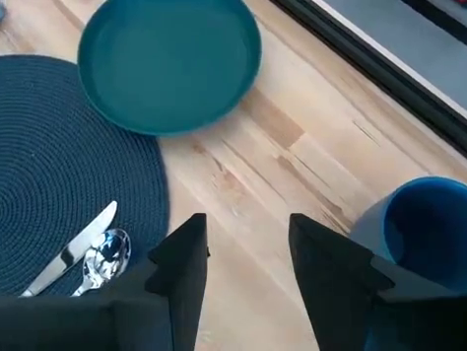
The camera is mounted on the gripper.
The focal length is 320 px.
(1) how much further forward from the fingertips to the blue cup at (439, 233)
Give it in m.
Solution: Roughly 0.138 m ahead of the tips.
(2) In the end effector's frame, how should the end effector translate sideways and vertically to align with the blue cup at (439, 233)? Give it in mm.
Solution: Move the gripper 174 mm to the right and 85 mm down.
